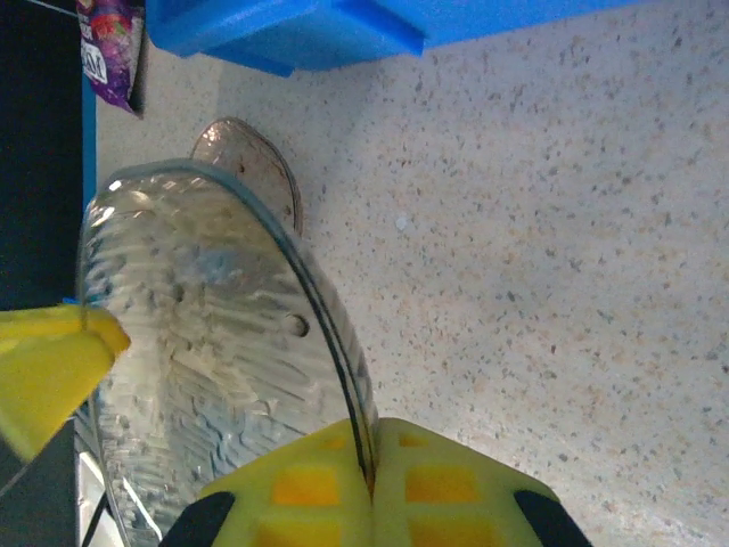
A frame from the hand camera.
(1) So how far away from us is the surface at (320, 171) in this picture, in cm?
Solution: Depth: 28.2 centimetres.
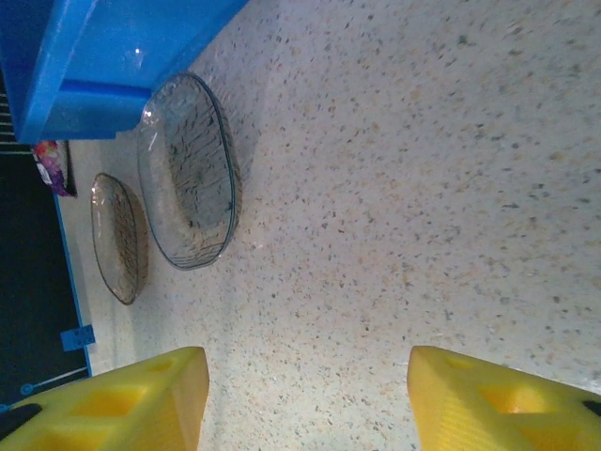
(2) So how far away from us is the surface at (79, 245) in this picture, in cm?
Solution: Depth: 59.7 centimetres.
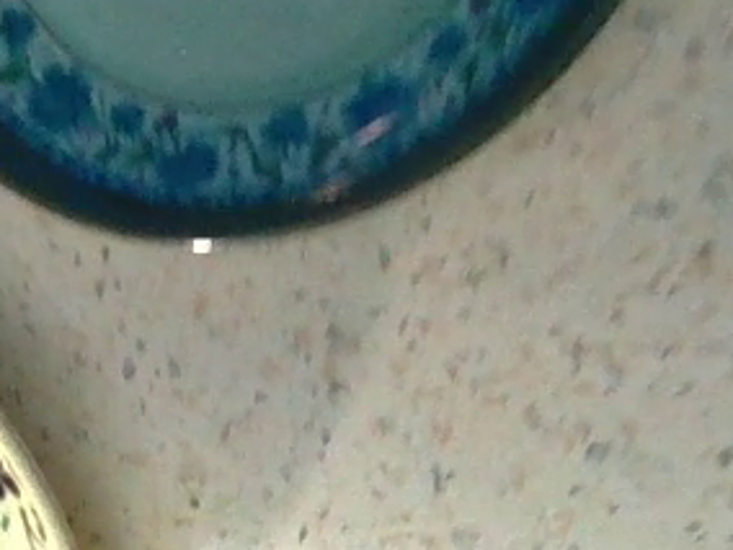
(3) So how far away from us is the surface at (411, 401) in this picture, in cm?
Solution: Depth: 17.0 centimetres.
